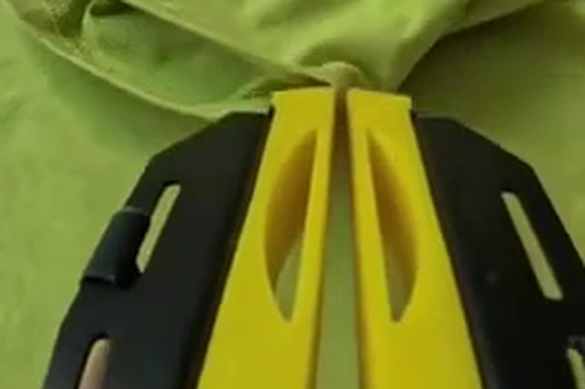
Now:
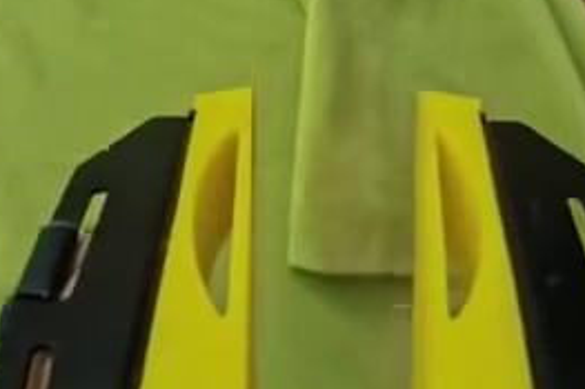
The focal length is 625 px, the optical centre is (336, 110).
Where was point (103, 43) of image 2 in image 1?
out of view
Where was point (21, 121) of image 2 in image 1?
out of view
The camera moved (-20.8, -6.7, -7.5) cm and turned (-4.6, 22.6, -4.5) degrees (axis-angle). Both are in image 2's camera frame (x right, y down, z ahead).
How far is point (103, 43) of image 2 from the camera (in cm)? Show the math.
Match in image 1: out of view, so can't triangulate
Estimated depth: about 26.9 cm
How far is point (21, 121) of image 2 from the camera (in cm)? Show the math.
Match in image 1: out of view, so can't triangulate
Estimated depth: about 24.2 cm
